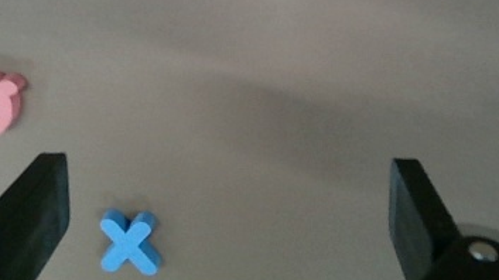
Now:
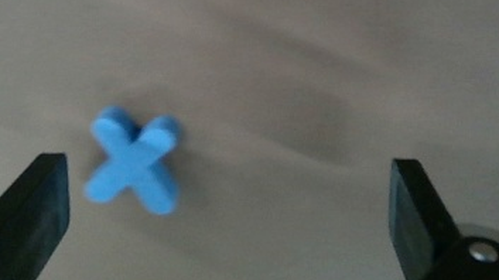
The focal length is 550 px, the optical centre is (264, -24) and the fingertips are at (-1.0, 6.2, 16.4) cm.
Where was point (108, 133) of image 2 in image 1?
[110, 227]
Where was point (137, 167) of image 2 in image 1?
[131, 246]
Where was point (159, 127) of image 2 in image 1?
[142, 220]
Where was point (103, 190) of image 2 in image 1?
[112, 263]
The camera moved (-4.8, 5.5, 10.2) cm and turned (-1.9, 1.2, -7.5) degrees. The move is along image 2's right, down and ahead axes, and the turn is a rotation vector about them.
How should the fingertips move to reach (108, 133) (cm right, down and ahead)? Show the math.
Same point in image 1: (110, 227)
Lens distortion: small
With the camera's turn undone = (110, 227) rotated by (1.9, -1.2, 7.5) degrees = (70, 184)
Shift in y = 184 - 133 = 51 px
Pixels from centre = 184 - (-24) = 208 px
Depth = (focal length · move down - pixels from centre · move ahead) / shift = (550 · 5.5 - 208 · 10.2) / 51 = (3025 - 2121.6) / 51 = 903.4 / 51 = 17.7 cm
Right of the camera = (x - centre x) · depth / focal length = (108 - 264) · 17.7 / 550 = -5.0 cm
Down from the camera = (y - centre y) · depth / focal length = (133 - (-24)) · 17.7 / 550 = 5.1 cm
Offset = (right, down, depth) - fingertips = (-5.0, 5.1, 17.7) - (-1.0, 6.2, 16.4) = (-4.0, -1.1, 1.3) cm
If I closed now, would that point be between the fingertips? maybe
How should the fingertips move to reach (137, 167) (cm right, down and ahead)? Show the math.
Same point in image 1: (131, 246)
Lens distortion: small
With the camera's turn undone = (131, 246) rotated by (1.9, -1.2, 7.5) degrees = (88, 205)
Shift in x = 88 - 137 = -49 px
Pixels from centre = 88 - 264 = -176 px
Depth = (focal length · move right - pixels from centre · move ahead) / shift = (550 · (-4.8) - (-176) · 10.2) / (-49) = (-2640 - (-1795.2)) / (-49) = -844.8 / (-49) = 17.2 cm
Right of the camera = (x - centre x) · depth / focal length = (137 - 264) · 17.2 / 550 = -4.0 cm
Down from the camera = (y - centre y) · depth / focal length = (167 - (-24)) · 17.2 / 550 = 6.0 cm
Offset = (right, down, depth) - fingertips = (-4.0, 6.0, 17.2) - (-1.0, 6.2, 16.4) = (-3.0, -0.2, 0.8) cm
If I closed now, would that point be between the fingertips? maybe
